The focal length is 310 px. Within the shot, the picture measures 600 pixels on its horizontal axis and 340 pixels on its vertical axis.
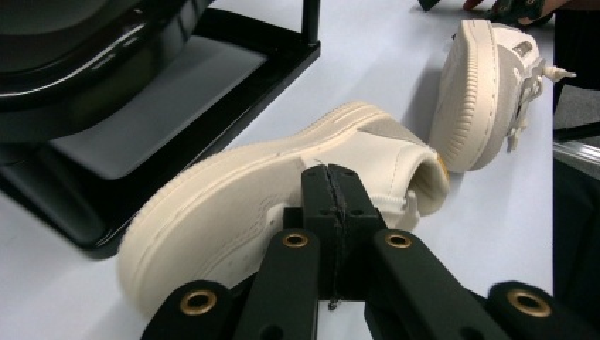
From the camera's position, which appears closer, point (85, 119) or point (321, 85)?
point (85, 119)

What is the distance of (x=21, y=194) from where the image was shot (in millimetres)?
192

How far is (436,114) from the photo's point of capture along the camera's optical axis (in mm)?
233

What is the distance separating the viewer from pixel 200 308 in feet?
0.183

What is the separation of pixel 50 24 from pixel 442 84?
0.265 meters

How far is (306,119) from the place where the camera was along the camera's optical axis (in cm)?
25.6

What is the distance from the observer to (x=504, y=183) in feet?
0.726

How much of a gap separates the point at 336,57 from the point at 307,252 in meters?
0.287

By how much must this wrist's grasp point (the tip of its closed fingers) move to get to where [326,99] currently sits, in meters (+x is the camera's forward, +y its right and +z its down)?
(0.161, 0.014, -0.070)

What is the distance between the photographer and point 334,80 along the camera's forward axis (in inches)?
11.53

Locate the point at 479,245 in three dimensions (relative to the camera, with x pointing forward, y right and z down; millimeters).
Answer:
(189, 111, 47)

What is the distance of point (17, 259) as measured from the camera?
17.4 cm

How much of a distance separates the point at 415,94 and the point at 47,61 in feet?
0.873

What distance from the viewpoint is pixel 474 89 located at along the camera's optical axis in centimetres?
17.7

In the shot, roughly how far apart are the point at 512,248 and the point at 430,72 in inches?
7.41

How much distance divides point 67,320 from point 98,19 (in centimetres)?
14.7

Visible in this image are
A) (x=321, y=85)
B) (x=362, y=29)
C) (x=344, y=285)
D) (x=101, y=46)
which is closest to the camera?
(x=344, y=285)

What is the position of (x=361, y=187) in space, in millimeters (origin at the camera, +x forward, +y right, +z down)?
(95, 19, 5)

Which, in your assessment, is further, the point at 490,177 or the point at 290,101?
the point at 290,101

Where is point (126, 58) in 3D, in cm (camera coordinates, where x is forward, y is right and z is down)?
(11.8, -6.7, -4.3)

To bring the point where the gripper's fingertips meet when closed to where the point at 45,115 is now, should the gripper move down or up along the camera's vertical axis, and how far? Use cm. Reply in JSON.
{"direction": "up", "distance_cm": 2.6}

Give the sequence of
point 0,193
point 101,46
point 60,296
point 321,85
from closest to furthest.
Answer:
point 101,46, point 60,296, point 0,193, point 321,85

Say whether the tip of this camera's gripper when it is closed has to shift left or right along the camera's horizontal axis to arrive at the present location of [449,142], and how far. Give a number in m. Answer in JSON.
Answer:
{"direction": "right", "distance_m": 0.084}

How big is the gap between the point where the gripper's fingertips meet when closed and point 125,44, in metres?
0.095

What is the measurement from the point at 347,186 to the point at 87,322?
156 millimetres

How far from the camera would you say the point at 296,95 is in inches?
10.88

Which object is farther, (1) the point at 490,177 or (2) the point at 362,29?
(2) the point at 362,29
